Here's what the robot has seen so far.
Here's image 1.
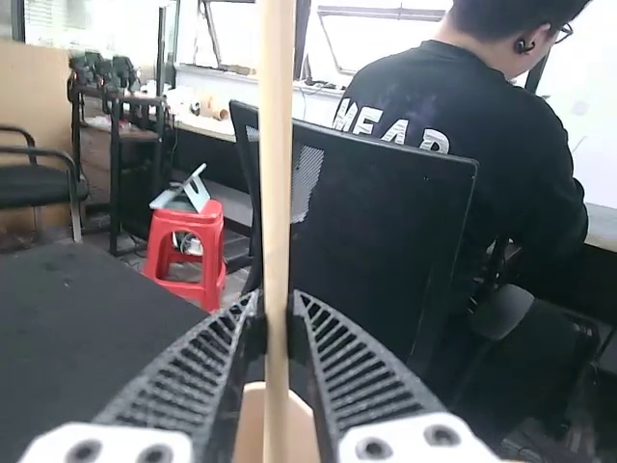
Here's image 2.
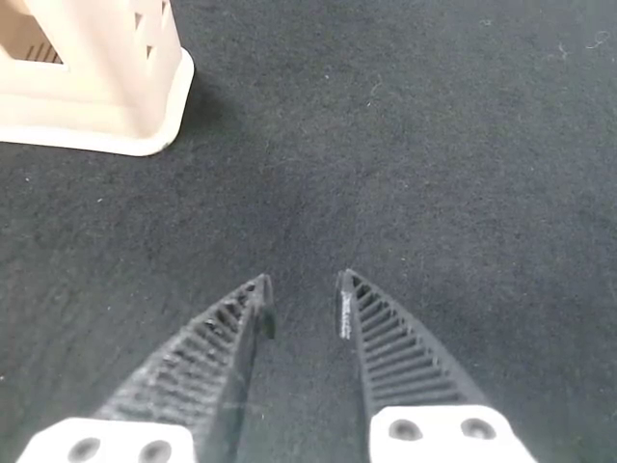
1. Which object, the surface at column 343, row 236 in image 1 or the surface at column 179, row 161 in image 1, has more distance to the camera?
surface at column 179, row 161 in image 1
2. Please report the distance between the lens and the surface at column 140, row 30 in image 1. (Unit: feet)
5.9
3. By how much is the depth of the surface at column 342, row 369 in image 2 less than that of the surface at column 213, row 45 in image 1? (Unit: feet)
5.4
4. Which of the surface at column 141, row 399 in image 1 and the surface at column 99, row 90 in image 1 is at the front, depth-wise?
surface at column 141, row 399 in image 1
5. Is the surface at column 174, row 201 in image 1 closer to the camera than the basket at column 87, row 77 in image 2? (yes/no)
No
